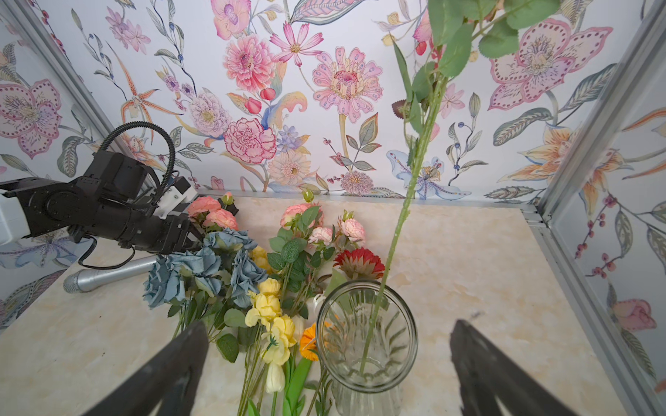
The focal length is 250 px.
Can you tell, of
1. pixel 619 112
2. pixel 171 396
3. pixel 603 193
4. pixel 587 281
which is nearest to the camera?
pixel 171 396

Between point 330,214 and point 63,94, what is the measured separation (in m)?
0.757

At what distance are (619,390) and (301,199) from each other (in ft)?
2.212

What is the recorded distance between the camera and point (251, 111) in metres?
0.600

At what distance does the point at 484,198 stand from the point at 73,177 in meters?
1.098

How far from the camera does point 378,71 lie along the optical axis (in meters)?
0.497

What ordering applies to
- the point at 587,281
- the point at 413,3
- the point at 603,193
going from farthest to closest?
the point at 587,281 → the point at 603,193 → the point at 413,3

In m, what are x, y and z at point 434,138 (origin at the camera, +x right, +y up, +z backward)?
(0.234, 0.150, -0.570)

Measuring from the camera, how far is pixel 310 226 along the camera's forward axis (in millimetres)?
568

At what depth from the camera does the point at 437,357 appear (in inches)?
16.55

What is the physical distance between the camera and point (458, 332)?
96 millimetres

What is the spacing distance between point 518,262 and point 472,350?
548 mm

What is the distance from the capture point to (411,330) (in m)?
0.248

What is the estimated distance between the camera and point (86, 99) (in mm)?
654

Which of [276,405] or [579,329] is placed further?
[579,329]

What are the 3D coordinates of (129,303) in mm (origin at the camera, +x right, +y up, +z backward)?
(-445, -193, -541)

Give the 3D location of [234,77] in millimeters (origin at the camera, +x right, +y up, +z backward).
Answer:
(-229, 281, -555)

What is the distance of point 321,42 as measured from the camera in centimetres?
47.9

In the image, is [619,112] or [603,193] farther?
[603,193]

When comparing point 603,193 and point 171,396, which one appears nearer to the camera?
point 171,396

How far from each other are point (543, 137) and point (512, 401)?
25.08 inches

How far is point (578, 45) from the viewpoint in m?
0.422

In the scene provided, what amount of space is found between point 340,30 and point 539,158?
1.663 ft
